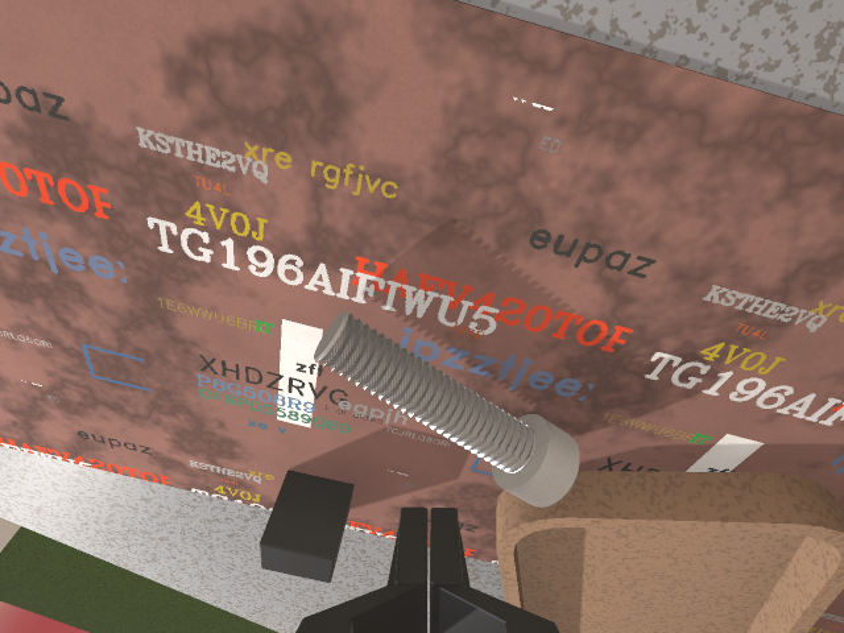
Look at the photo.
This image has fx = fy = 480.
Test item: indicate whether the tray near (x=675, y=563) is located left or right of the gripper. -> right
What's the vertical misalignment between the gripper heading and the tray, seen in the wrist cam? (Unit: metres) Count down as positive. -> 0.10
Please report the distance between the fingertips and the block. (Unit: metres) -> 0.11
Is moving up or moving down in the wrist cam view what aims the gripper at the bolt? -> up
